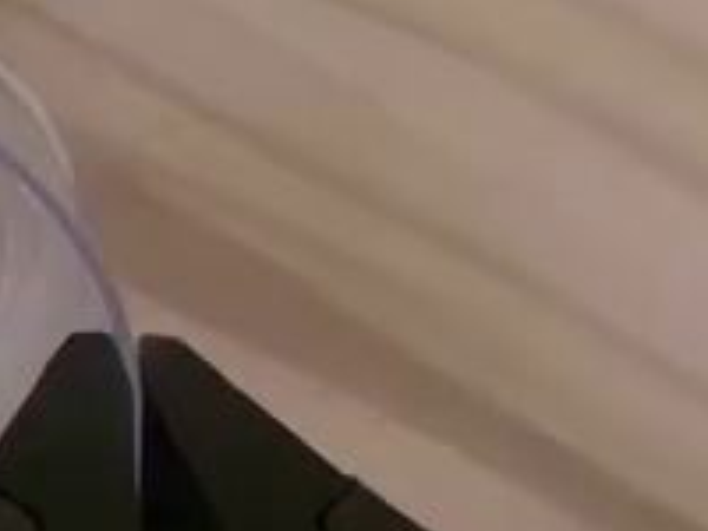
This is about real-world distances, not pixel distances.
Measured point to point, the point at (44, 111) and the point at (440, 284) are 10.3 cm apart.
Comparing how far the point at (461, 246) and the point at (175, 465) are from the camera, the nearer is the point at (175, 465).
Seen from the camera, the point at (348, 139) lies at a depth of 27.9 cm.
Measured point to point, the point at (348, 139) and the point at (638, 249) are 6.9 cm apart.
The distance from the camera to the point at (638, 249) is 28.6 cm.
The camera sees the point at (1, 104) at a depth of 27.3 cm.
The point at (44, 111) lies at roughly 27.4 cm from the camera.
